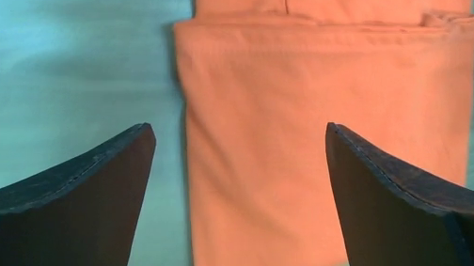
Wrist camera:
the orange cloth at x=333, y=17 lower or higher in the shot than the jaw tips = Higher.
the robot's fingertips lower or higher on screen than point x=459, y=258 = Higher.
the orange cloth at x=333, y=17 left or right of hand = Right.
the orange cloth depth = 0.263m.
